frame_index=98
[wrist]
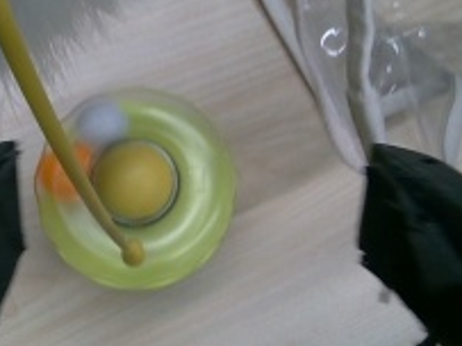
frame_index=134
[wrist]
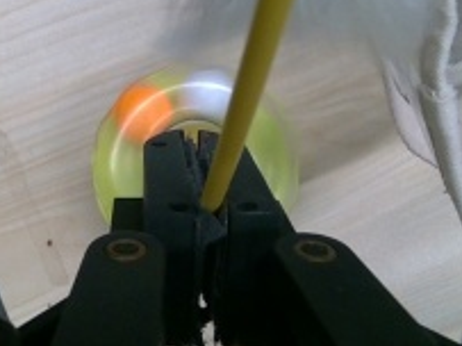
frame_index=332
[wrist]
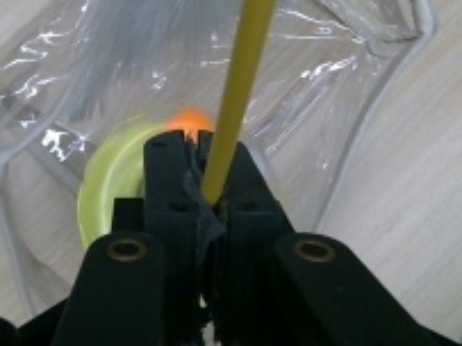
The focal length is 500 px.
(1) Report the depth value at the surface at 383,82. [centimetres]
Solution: The surface at 383,82 sits about 21.0 cm away.
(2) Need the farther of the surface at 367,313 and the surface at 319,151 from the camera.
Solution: That would be the surface at 319,151.
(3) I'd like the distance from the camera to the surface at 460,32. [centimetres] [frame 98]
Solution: Maybe 31.5 cm.
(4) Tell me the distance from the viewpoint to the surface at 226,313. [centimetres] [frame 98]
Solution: 26.0 cm from the camera.
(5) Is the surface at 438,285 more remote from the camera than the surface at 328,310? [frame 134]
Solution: yes
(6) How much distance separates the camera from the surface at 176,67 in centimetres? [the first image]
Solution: 27.1 cm, roughly.
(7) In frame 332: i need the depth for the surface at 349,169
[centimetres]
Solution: The camera is 39.7 cm from the surface at 349,169.
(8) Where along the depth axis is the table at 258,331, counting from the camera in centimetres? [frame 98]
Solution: 26.3 cm from the camera.
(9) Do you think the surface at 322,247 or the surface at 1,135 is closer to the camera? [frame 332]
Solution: Closer: the surface at 322,247
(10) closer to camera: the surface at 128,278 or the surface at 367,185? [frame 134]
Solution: The nearer one is the surface at 128,278.
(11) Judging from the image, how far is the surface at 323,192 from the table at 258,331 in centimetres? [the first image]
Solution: Looks like 8.2 cm.
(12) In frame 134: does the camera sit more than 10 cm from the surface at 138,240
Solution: no
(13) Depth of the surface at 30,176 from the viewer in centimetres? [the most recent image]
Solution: About 36.0 cm.
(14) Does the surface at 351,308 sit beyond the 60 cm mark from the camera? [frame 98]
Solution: no
